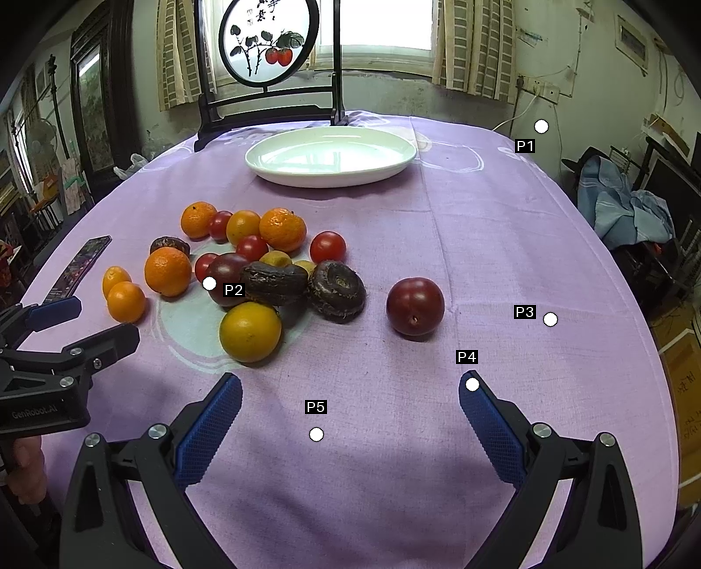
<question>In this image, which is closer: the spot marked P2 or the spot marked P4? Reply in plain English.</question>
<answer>Between the spot marked P2 and the spot marked P4, the one that comes first in depth is the spot marked P4.</answer>
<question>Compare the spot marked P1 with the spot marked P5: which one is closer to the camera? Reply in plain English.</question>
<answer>Comparing how far the spot marked P1 and the spot marked P5 are from the camera, the nearer is the spot marked P5.</answer>
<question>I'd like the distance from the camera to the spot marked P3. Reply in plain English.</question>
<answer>By my estimate, the spot marked P3 is 18.1 centimeters from the camera.</answer>
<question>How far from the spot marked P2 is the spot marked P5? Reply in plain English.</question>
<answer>Measured in 3D, the distance from the spot marked P5 to the spot marked P2 is 12.7 centimeters.</answer>
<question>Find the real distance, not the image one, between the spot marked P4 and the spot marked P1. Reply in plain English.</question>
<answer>Measured point to point, the spot marked P4 and the spot marked P1 are 133.8 centimeters apart.</answer>
